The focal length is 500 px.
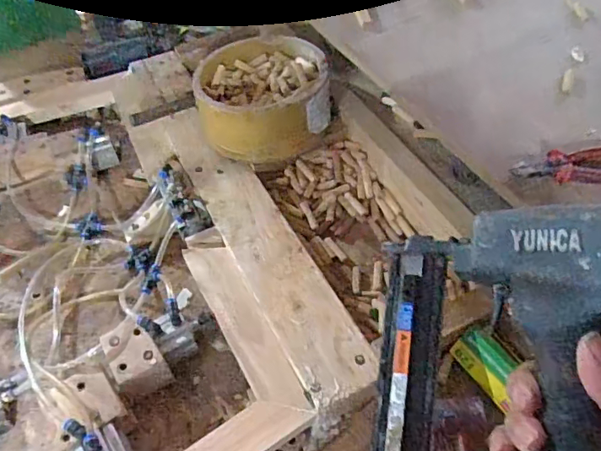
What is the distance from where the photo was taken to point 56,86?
992 millimetres

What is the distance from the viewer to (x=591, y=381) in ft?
1.00

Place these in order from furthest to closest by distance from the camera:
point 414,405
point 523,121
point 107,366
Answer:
point 523,121 → point 107,366 → point 414,405

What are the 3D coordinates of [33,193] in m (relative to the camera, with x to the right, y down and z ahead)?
(-0.489, -0.058, 0.894)

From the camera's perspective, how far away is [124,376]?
0.62 meters

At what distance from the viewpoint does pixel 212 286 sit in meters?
0.72

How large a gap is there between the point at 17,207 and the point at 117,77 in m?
0.34

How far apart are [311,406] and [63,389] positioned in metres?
0.31

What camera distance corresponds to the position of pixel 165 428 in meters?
0.62

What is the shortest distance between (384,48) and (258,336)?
1.682ft

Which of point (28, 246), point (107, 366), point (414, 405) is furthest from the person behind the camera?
point (28, 246)

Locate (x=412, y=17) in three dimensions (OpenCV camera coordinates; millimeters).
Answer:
(193, -360, 889)

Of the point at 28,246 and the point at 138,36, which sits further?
the point at 138,36

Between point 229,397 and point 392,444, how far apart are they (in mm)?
360

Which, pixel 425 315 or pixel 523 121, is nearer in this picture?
pixel 425 315

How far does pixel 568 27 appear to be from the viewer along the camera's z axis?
873 mm

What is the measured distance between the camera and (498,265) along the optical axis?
34.8 cm

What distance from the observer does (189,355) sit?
0.66 m

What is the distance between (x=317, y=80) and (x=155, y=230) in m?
0.36

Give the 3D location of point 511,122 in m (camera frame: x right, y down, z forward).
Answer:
(0.301, -0.147, 0.744)

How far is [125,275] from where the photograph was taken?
0.79m

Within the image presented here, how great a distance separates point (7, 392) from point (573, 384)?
2.197 ft

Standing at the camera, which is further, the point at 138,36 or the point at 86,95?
the point at 138,36
